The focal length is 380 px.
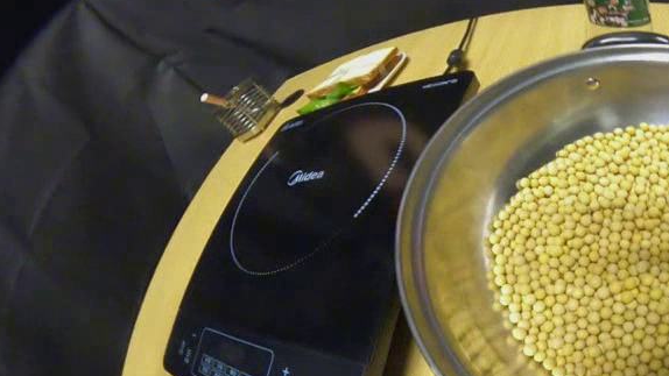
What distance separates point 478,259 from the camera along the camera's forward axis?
177 millimetres

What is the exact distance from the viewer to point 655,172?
146 mm

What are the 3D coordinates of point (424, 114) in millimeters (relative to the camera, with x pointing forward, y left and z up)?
(269, -62, 63)

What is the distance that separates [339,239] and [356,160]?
0.078 metres

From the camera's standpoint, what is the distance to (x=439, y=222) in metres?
0.177

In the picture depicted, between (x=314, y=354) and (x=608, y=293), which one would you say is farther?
(x=314, y=354)

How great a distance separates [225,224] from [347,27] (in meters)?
0.570

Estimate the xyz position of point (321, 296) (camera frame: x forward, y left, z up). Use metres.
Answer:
(0.203, 0.009, -0.067)

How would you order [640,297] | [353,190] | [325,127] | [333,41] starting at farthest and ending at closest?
[333,41], [325,127], [353,190], [640,297]

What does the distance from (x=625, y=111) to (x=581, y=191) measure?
0.230ft

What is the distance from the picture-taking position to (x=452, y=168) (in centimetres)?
18.7

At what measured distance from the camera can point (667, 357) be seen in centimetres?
8.8

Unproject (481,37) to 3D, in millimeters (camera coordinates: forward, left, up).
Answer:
(446, -167, 242)

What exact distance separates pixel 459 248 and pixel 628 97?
5.75 inches

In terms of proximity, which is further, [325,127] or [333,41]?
[333,41]

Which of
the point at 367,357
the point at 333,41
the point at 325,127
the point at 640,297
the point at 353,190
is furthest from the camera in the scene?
the point at 333,41

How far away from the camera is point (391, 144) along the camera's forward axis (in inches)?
10.40

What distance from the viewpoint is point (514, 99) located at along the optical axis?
0.189m

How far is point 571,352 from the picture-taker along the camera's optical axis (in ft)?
0.390

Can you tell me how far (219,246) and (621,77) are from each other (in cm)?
33.3

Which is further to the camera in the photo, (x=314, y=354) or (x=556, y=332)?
(x=314, y=354)

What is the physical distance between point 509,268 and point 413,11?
2.226 feet

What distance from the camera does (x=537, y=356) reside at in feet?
0.419
